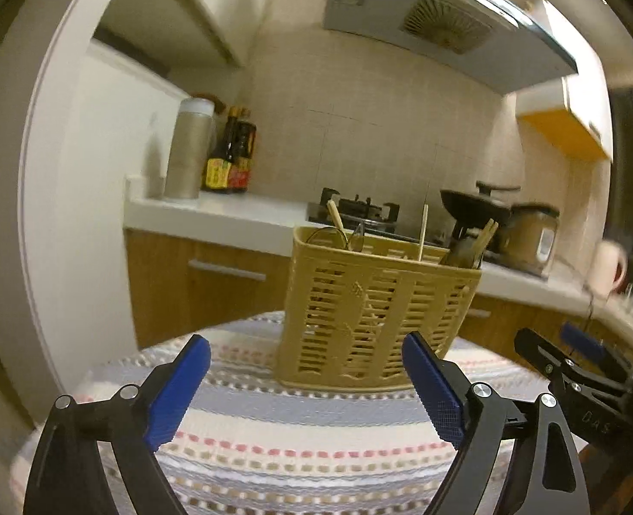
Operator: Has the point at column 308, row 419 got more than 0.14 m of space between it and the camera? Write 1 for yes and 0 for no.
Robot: 1
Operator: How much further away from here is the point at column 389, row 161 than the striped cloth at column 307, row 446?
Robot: Around 0.776 m, I think.
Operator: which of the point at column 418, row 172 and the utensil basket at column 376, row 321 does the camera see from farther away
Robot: Probably the point at column 418, row 172.
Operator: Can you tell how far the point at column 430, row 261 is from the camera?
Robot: Close to 0.280 m.
